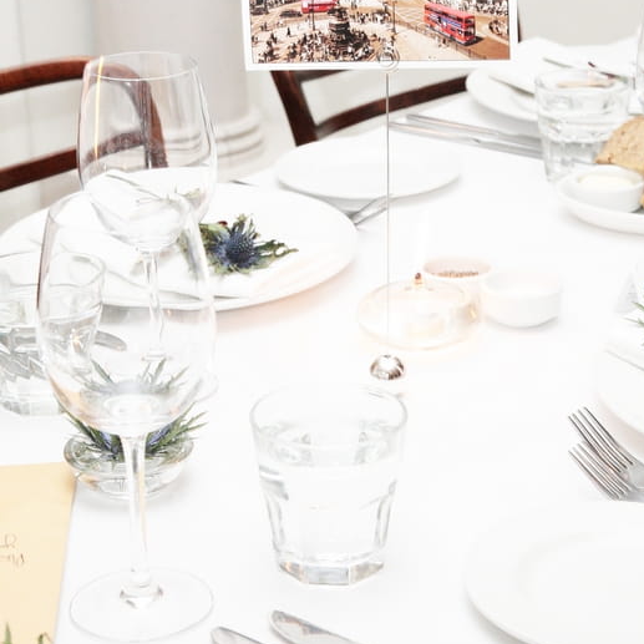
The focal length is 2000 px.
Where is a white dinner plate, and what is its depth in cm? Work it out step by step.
Position in the image: (366, 167)
Edges: (275, 171), (459, 165)
Apparent size = √((459 − 275)² + (171 − 165)²) = 184 px
Actual size ≈ 13.8 cm
Depth = focal length × actual size ÷ apparent size = 2000 × 13.8 ÷ 184 = 150.0 cm
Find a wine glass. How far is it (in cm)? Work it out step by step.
Position in the image: (127, 383)
Edges: (82, 192), (146, 637)
Apparent size = √((146 − 82)² + (637 − 192)²) = 450 px
Actual size ≈ 19.8 cm
Depth = focal length × actual size ÷ apparent size = 2000 × 19.8 ÷ 450 = 88.0 cm
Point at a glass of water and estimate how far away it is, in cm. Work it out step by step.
Position in the image: (328, 477)
Edges: (328, 388), (330, 584)
Apparent size = √((330 − 328)² + (584 − 388)²) = 196 px
Actual size ≈ 9.1 cm
Depth = focal length × actual size ÷ apparent size = 2000 × 9.1 ÷ 196 = 92.9 cm
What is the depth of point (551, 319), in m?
1.21
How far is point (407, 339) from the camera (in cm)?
117.0
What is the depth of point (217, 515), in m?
0.98
